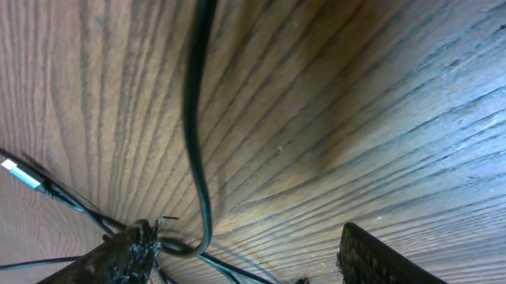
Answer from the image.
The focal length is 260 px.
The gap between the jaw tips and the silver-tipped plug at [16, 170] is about 20 cm.
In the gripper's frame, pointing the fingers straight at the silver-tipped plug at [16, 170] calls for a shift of 18 cm left and 3 cm down.
